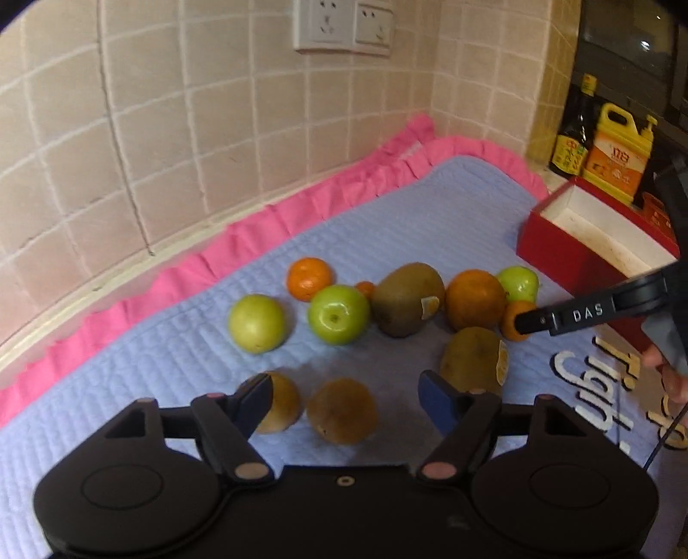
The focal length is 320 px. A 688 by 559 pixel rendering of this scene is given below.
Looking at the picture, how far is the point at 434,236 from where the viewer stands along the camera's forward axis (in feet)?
1.224

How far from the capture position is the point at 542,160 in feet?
1.810

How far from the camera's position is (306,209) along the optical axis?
373mm

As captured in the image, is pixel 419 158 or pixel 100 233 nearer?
pixel 100 233

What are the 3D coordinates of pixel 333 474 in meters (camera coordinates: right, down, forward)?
(-0.003, 0.036, 0.060)

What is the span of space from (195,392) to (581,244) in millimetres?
397

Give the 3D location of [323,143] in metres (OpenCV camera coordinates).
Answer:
(-0.030, -0.212, 0.392)

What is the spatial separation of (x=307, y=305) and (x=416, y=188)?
282 mm

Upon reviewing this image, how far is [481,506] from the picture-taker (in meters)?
0.047

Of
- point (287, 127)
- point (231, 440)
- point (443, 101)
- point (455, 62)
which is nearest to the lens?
point (231, 440)

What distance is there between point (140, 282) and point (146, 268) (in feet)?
0.054

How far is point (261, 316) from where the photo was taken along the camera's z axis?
0.757 ft

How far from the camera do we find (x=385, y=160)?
0.467m

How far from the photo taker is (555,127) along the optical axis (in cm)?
51.2

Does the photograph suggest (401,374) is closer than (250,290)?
Yes

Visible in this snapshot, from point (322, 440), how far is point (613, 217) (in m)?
0.540

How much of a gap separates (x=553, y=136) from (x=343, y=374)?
688 millimetres

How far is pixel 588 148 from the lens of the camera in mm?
506

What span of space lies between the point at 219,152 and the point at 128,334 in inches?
8.12

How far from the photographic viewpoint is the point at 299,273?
0.915 feet

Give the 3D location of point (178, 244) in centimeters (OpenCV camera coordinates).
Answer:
(-18.5, -6.4, 31.7)

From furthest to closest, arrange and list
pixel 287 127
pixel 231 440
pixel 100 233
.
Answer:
pixel 287 127
pixel 100 233
pixel 231 440

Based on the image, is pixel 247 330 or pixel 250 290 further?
pixel 250 290
